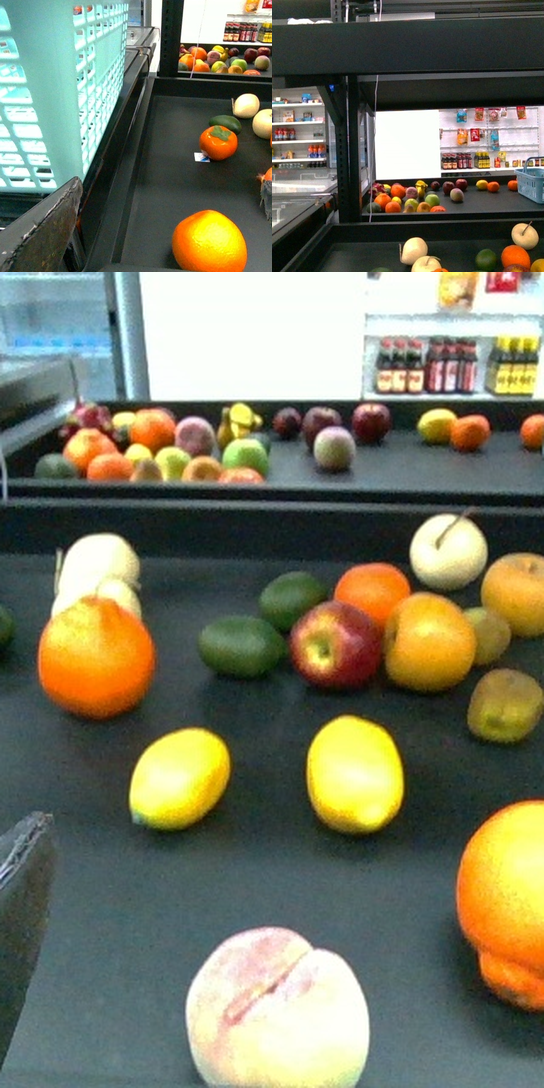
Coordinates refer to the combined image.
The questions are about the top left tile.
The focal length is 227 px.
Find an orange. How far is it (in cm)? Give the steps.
Location: (209, 241)
Endpoints: (171, 240), (245, 240)
Span in pixels = 245 - 171 = 74 px
Physical span ≈ 9.9 cm
Distance from the camera = focal length × physical span / span in pixels = 227 × 9.9 / 74 = 30.4 cm
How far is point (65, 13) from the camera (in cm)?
14.0
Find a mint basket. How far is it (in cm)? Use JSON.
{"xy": [38, 91], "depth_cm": 15.6}
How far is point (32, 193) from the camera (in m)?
0.216
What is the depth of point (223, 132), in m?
0.549
